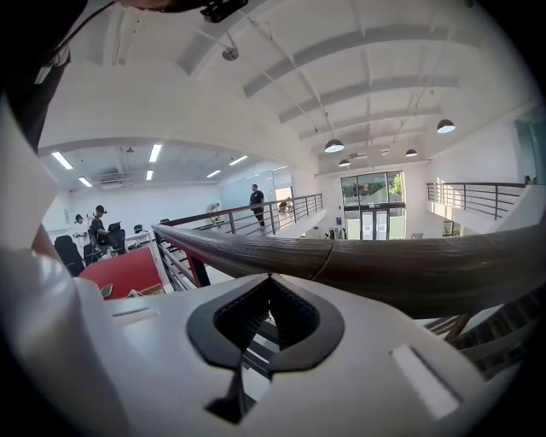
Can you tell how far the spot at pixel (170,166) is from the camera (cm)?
469.4 cm
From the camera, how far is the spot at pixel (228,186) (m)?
6.597 m
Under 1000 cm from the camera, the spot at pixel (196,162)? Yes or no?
yes
